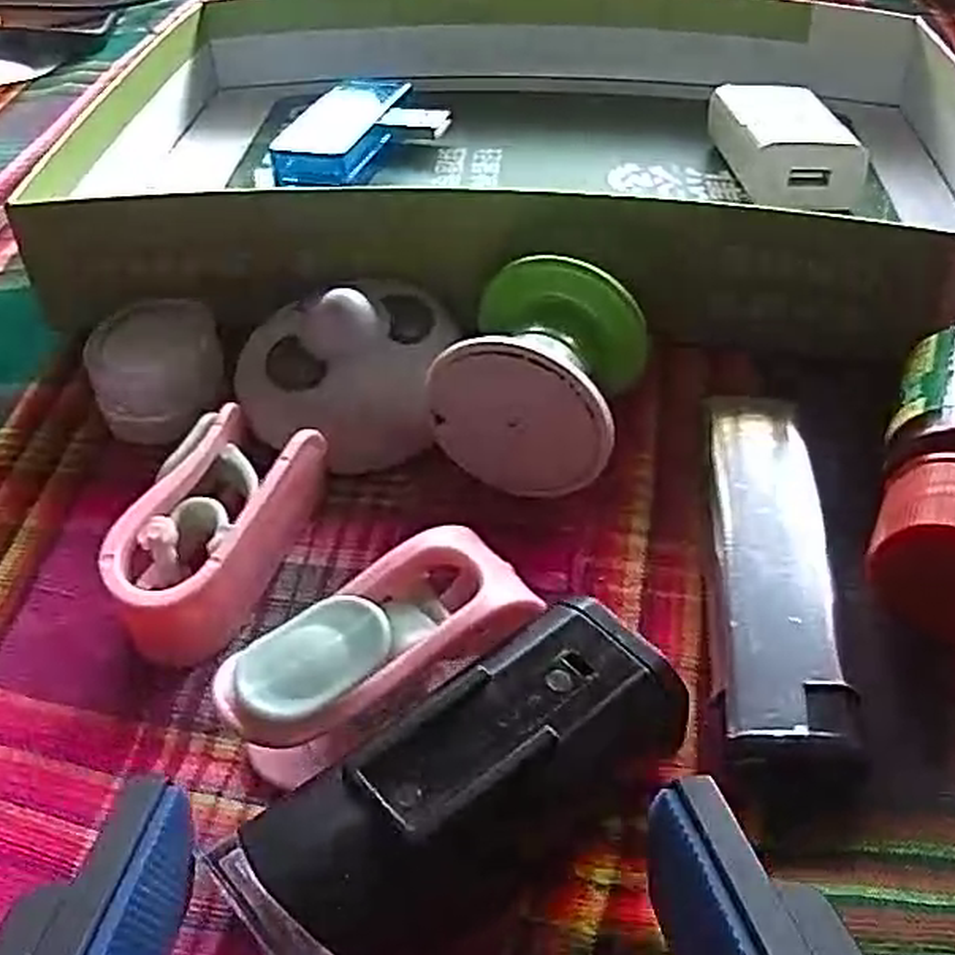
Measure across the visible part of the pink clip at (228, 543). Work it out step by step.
Real span ≈ 2.6 cm
Edge pixels: (146, 491), (275, 572)
Span in the image = √((275 - 146)² + (572 - 491)²) = 152 px
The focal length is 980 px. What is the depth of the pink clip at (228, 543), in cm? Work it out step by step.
Distance from the camera = focal length · real span / span in the image = 980 · 2.6 / 152 = 16.8 cm
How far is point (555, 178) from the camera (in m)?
0.246
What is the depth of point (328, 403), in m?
0.176
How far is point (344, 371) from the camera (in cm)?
17.6
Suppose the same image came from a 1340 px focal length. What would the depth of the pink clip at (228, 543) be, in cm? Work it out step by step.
Distance from the camera = focal length · real span / span in the image = 1340 · 2.6 / 152 = 22.9 cm
